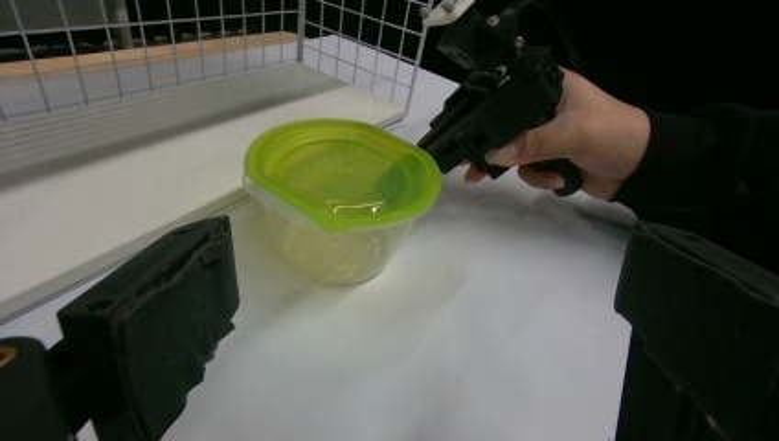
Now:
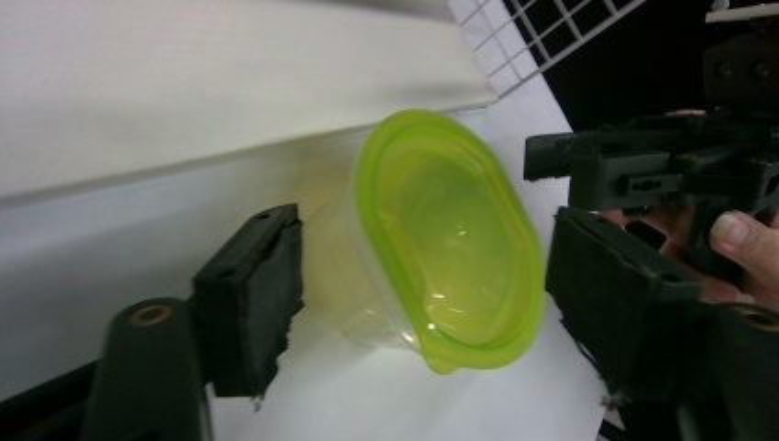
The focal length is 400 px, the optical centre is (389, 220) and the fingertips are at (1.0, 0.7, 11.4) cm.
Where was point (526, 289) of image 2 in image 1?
[420, 168]
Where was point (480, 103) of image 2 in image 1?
[392, 118]
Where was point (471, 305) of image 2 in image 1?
[384, 196]
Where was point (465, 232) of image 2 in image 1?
[353, 169]
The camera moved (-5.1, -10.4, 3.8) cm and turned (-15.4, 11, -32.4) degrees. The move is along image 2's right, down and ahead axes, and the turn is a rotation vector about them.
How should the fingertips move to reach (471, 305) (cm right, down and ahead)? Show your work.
Same point in image 1: (384, 196)
Lens distortion: small
Corrected for the turn = (384, 196) rotated by (15.4, -11, 32.4) degrees = (354, 67)
Shift in y = 67 - 305 = -238 px
Pixels from centre = 67 - 220 = -153 px
Depth = (focal length * move down - pixels from centre * move ahead) / shift = (400 * (-10.4) - (-153) * 3.8) / (-238) = (-4160 - (-581.4)) / (-238) = -3578.6 / (-238) = 15.0 cm
Right of the camera = (x - centre x) * depth / focal length = (471 - 389) * 15.0 / 400 = 3.1 cm
Down from the camera = (y - centre y) * depth / focal length = (305 - 220) * 15.0 / 400 = 3.2 cm
From the fingertips = (right, down, depth) - fingertips = (3.1, 3.2, 15.0) - (1.0, 0.7, 11.4) = (2.1, 2.5, 3.6) cm
Would the fingertips close on that exact spot? no
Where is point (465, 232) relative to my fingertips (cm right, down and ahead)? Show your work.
Same point in image 1: (353, 169)
Lens distortion: small
Corrected for the turn = (353, 169) rotated by (15.4, -11, 32.4) degrees = (340, 20)
Shift in y = 20 - 232 = -212 px
Pixels from centre = 20 - 220 = -200 px
Depth = (focal length * move down - pixels from centre * move ahead) / shift = (400 * (-10.4) - (-200) * 3.8) / (-212) = (-4160 - (-760)) / (-212) = -3400 / (-212) = 16.0 cm
Right of the camera = (x - centre x) * depth / focal length = (465 - 389) * 16.0 / 400 = 3.0 cm
Down from the camera = (y - centre y) * depth / focal length = (232 - 220) * 16.0 / 400 = 0.5 cm
From the fingertips = (right, down, depth) - fingertips = (3.0, 0.5, 16.0) - (1.0, 0.7, 11.4) = (2.0, -0.2, 4.6) cm
Would the fingertips close on that exact spot? no
